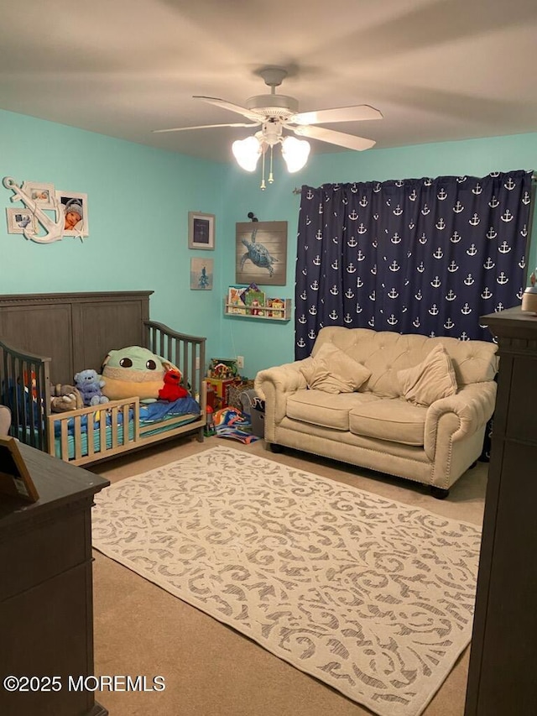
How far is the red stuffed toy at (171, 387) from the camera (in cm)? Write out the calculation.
Edges: (172, 368), (172, 402)
True size ≈ 25.6 cm
Size in the image = 402 - 368 = 34 px
Focal length ≈ 540 px
Depth = focal length · true size / size in the image = 540 · 25.6 / 34 = 406.6 cm
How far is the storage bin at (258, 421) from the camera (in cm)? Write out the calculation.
Edges: (258, 410), (258, 438)
True size ≈ 23.1 cm
Size in the image = 438 - 410 = 28 px
Depth = focal length · true size / size in the image = 540 · 23.1 / 28 = 445.5 cm
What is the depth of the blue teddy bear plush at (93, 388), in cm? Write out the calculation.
Edges: (86, 369), (95, 406)
True size ≈ 27.0 cm
Size in the image = √((95 - 86)² + (406 - 369)²) = 38 px
Depth = focal length · true size / size in the image = 540 · 27.0 / 38 = 383.7 cm
